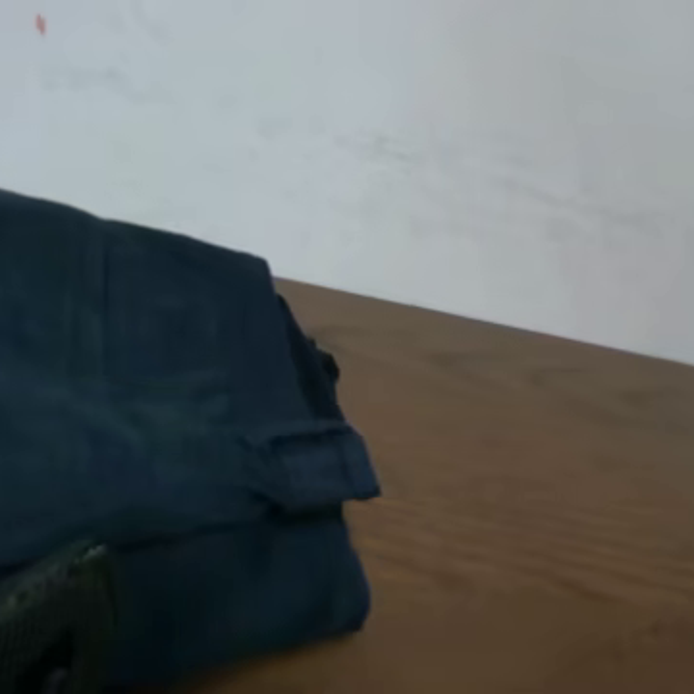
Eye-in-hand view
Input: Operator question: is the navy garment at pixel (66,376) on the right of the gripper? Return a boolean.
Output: False
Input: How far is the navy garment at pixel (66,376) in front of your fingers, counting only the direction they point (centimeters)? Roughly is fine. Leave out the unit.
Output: 16
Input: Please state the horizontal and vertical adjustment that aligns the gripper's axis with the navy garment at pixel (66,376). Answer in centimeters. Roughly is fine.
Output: left 15, then down 5
